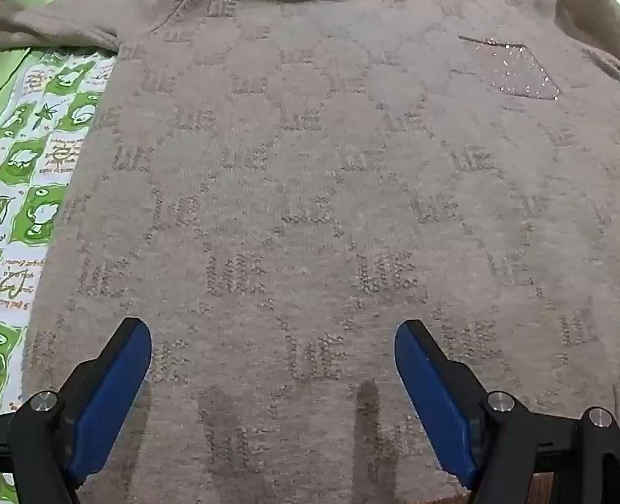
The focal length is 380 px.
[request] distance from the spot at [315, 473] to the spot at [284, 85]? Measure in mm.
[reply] 227 millimeters
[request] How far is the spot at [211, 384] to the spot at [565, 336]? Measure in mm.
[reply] 167 millimeters
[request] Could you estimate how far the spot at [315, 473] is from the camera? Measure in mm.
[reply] 126 millimeters
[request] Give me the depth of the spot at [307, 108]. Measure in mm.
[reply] 228 millimeters
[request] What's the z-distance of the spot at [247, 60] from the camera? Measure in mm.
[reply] 255 millimeters
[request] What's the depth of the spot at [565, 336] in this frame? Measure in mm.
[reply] 157 millimeters
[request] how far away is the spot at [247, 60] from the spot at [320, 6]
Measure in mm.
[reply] 111 millimeters
